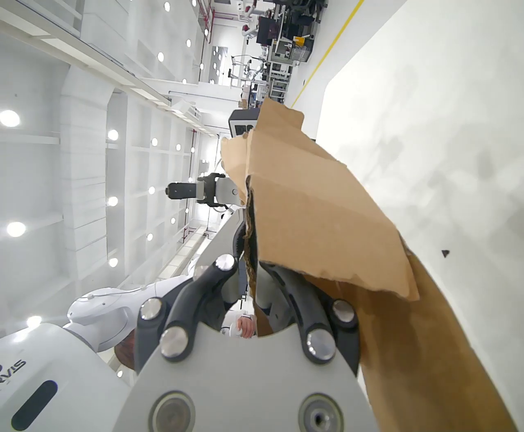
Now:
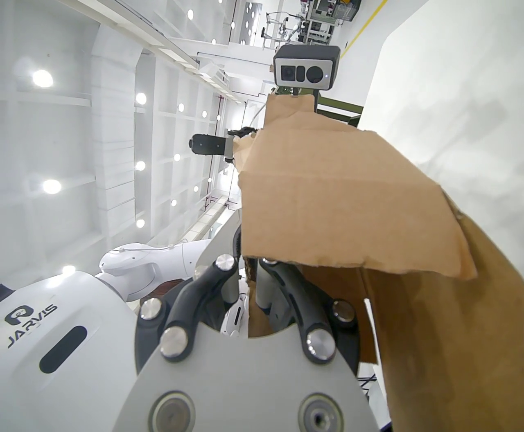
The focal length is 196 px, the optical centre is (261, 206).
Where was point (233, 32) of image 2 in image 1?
[203, 73]
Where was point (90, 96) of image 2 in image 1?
[58, 134]
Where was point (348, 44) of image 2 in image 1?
[306, 82]
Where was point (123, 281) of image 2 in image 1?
[93, 330]
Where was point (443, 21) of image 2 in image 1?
[368, 72]
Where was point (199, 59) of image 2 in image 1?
[171, 97]
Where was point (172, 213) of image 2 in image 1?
[148, 248]
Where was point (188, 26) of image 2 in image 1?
[158, 67]
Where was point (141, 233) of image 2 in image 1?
[115, 273]
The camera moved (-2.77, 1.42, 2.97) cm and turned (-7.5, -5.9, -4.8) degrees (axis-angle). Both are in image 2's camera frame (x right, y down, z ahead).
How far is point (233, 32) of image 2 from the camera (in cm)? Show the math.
Match in image 1: (203, 73)
Lens distortion: too large to triangulate
Depth by eye ~ 515.3 cm
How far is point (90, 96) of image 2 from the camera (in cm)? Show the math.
Match in image 1: (58, 134)
Lens distortion: too large to triangulate
Depth by eye ~ 333.4 cm
